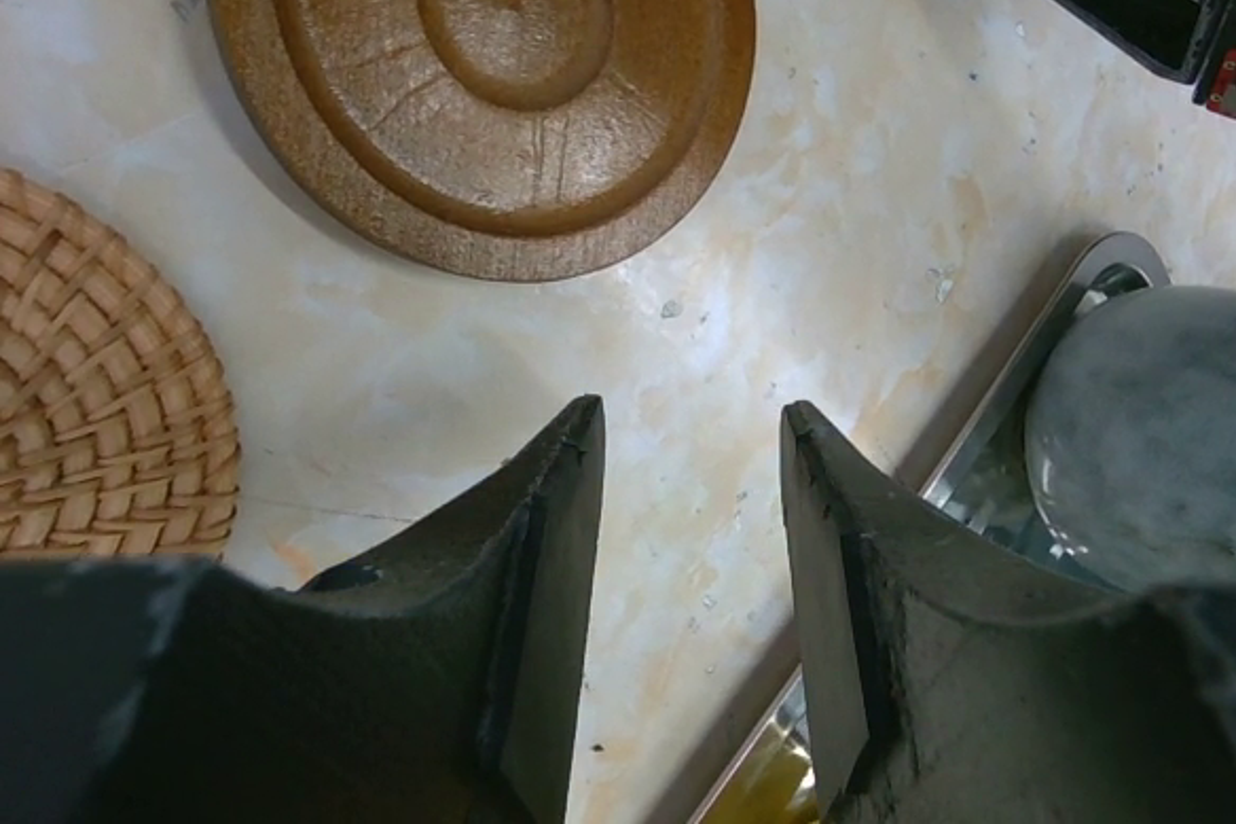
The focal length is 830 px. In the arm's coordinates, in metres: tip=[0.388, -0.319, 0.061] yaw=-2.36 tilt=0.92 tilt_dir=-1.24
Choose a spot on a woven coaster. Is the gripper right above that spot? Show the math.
Woven coaster: at (96, 369)
Going straight down, the gripper lands at: (595, 389)
Gap right in the picture ≈ -0.092 m
Gap up in the picture ≈ 0.012 m
Picture right, in the arm's axes = (cos(yaw), sin(yaw)) = (cos(-2.36), sin(-2.36)) = (-0.710, -0.704)
Picture up, in the arm's axes = (-sin(yaw), cos(yaw)) = (0.704, -0.710)
Move = gap right × picture right + gap up × picture up = -0.092 × (-0.710, -0.704) + 0.012 × (0.704, -0.710) = (0.074, 0.056) m
Target = tip + move = (0.388, -0.319) + (0.074, 0.056) = (0.462, -0.263) m
Distance to move = √(0.074² + 0.056²) = 0.093 m
Lined up (within 0.02 m)? 0.093 ≥ 0.02, so no
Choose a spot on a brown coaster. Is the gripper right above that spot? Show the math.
Brown coaster: at (483, 30)
Going straight down, the gripper lands at: (595, 389)
Gap right in the picture ≈ -0.027 m
Gap up in the picture ≈ 0.073 m
Picture right, in the arm's axes = (cos(yaw), sin(yaw)) = (cos(-2.36), sin(-2.36)) = (-0.710, -0.704)
Picture up, in the arm's axes = (-sin(yaw), cos(yaw)) = (0.704, -0.710)
Move = gap right × picture right + gap up × picture up = -0.027 × (-0.710, -0.704) + 0.073 × (0.704, -0.710) = (0.071, -0.033) m
Target = tip + move = (0.388, -0.319) + (0.071, -0.033) = (0.459, -0.352) m
Distance to move = √(0.071² + (-0.033)²) = 0.078 m
Lined up (within 0.02 m)? 0.078 ≥ 0.02, so no
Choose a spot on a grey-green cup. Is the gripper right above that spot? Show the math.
Grey-green cup: at (1196, 433)
Going straight down, the gripper lands at: (595, 389)
Gap right in the picture ≈ 0.144 m
Gap up in the picture ≈ -0.016 m
Picture right, in the arm's axes = (cos(yaw), sin(yaw)) = (cos(-2.36), sin(-2.36)) = (-0.710, -0.704)
Picture up, in the arm's axes = (-sin(yaw), cos(yaw)) = (0.704, -0.710)
Move = gap right × picture right + gap up × picture up = 0.144 × (-0.710, -0.704) + (-0.016) × (0.704, -0.710) = (-0.114, -0.090) m
Target = tip + move = (0.388, -0.319) + (-0.114, -0.090) = (0.274, -0.409) m
Distance to move = √((-0.114)² + (-0.090)²) = 0.145 m
Lined up (within 0.02 m)? 0.145 ≥ 0.02, so no
